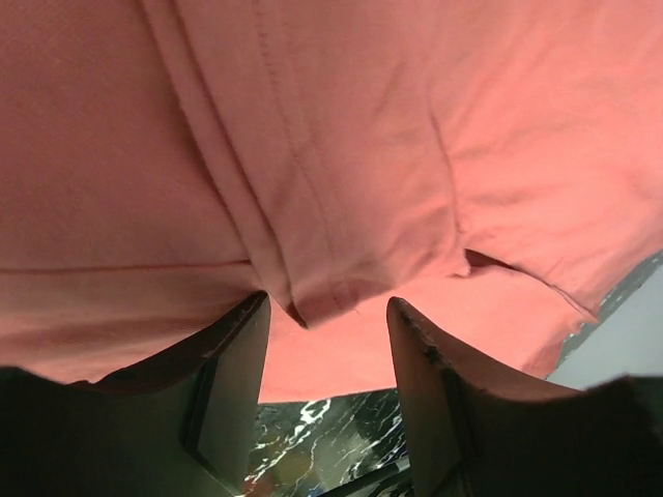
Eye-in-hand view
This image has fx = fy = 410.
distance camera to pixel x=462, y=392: 2.6 inches.
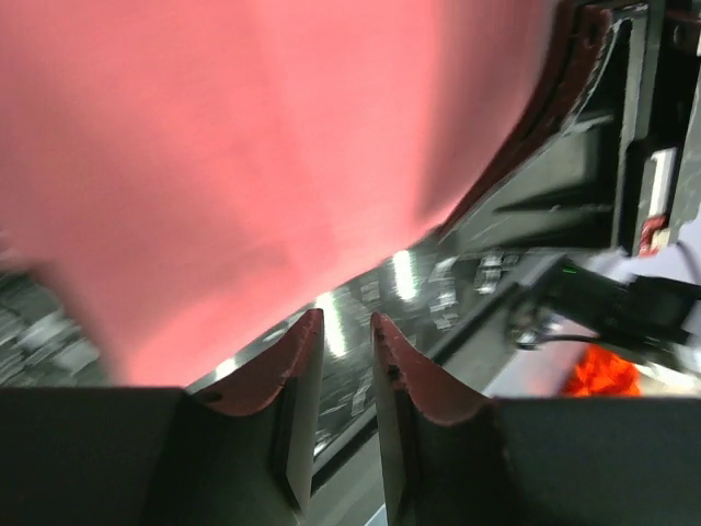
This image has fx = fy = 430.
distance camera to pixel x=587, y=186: 7.2 inches.
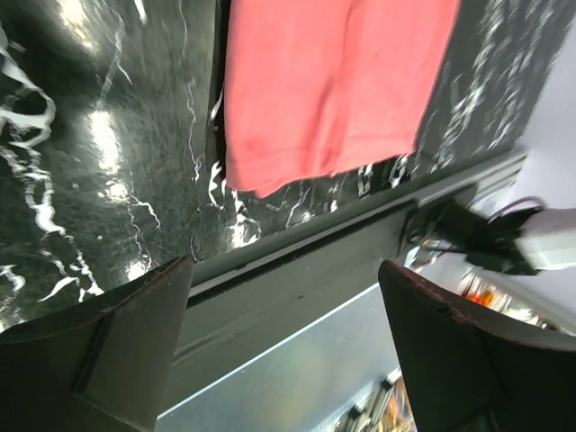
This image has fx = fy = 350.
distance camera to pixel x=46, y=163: 7.2 inches.
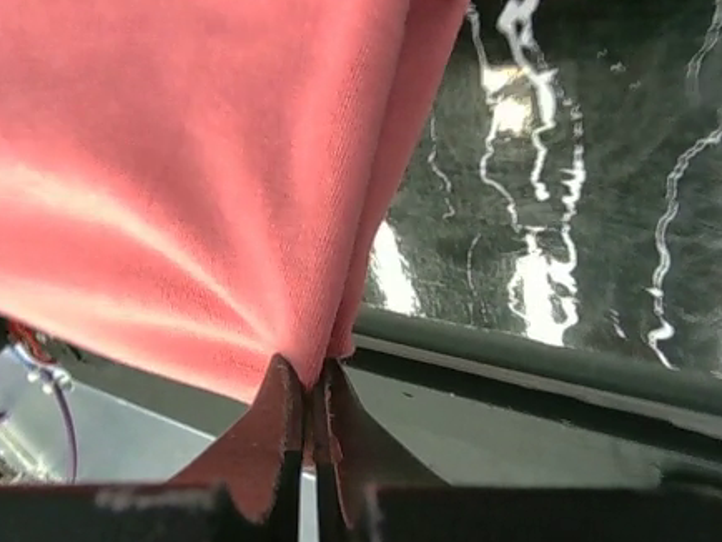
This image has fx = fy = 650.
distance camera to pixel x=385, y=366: 12.0 inches.
